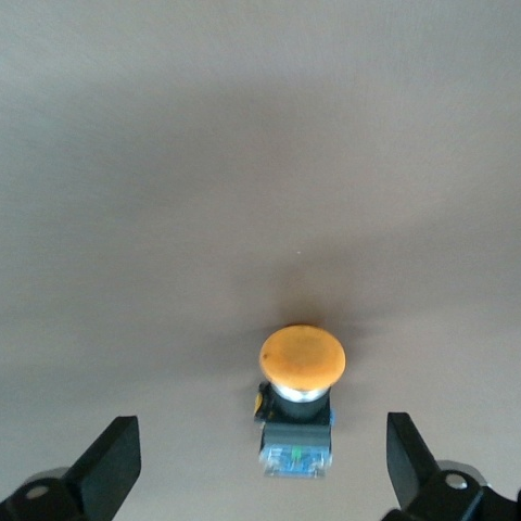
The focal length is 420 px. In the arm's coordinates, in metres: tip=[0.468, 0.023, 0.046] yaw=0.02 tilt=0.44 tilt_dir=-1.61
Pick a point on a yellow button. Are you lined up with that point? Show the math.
Yellow button: pixel (302, 357)
Going straight down, the gripper lands at: (270, 376)
Error right in the picture ≈ 0.014 m
Error up in the picture ≈ 0.004 m
Picture right, in the arm's axes = (cos(yaw), sin(yaw)) = (cos(0.02), sin(0.02)) = (1.000, 0.020)
Picture up, in the arm's axes = (-sin(yaw), cos(yaw)) = (-0.020, 1.000)
Move = error right × picture right + error up × picture up = 0.014 × (1.000, 0.020) + 0.004 × (-0.020, 1.000) = (0.014, 0.004) m
Target = tip + move = (0.468, 0.023) + (0.014, 0.004) = (0.482, 0.027) m
Distance to move = √(0.014² + 0.004²) = 0.015 m
Lined up (within 0.02 m)? 0.015 < 0.02, so yes
